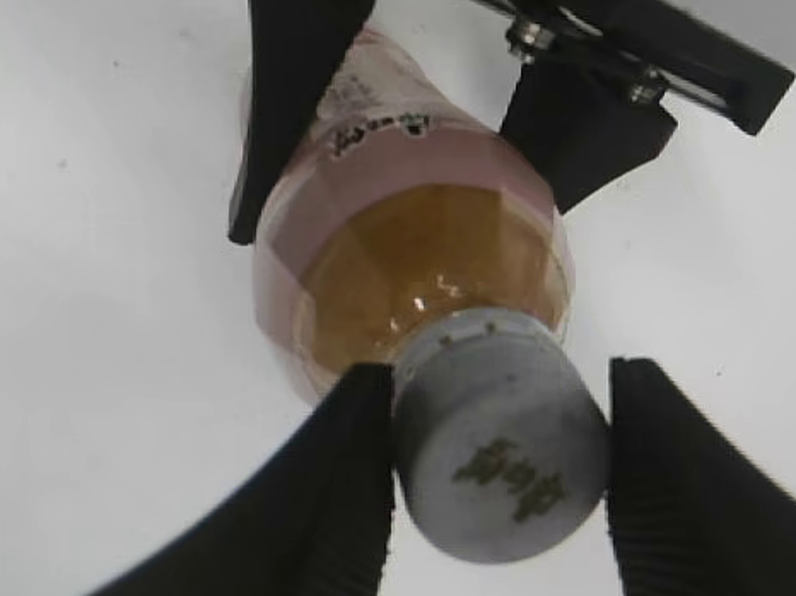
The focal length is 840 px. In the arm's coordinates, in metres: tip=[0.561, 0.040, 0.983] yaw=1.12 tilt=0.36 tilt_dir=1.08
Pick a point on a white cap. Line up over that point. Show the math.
White cap: pixel (503, 461)
Spot straight below the gripper: (503, 426)
Gap right in the picture ≈ -0.004 m
Gap up in the picture ≈ 0.005 m, after correcting for the viewing angle (in raw pixels, the point is below the landing spot)
Picture right, in the arm's axes = (cos(yaw), sin(yaw)) = (cos(1.12), sin(1.12)) = (0.436, 0.900)
Picture up, in the arm's axes = (-sin(yaw), cos(yaw)) = (-0.900, 0.436)
Move = gap right * picture right + gap up * picture up = -0.004 * (0.436, 0.900) + 0.005 * (-0.900, 0.436) = (-0.006, -0.001) m
Goal = tip + move = (0.561, 0.040) + (-0.006, -0.001) = (0.555, 0.039) m
Distance to move = sqrt((-0.006)^2 + (-0.001)^2) = 0.006 m
Already lined up (within 0.02 m)? 0.006 < 0.02, so yes
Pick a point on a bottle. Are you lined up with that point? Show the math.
Bottle: pixel (424, 238)
Spot straight below the gripper: (503, 426)
Gap right in the picture ≈ -0.003 m
Gap up in the picture ≈ 0.020 m
Picture right, in the arm's axes = (cos(yaw), sin(yaw)) = (cos(1.12), sin(1.12)) = (0.436, 0.900)
Picture up, in the arm's axes = (-sin(yaw), cos(yaw)) = (-0.900, 0.436)
Move = gap right * picture right + gap up * picture up = -0.003 * (0.436, 0.900) + 0.020 * (-0.900, 0.436) = (-0.019, 0.006) m
Goal = tip + move = (0.561, 0.040) + (-0.019, 0.006) = (0.542, 0.046) m
Distance to move = sqrt((-0.019)^2 + 0.006^2) = 0.01992 m
Lined up (within 0.02 m)? 0.01992 < 0.02, so yes
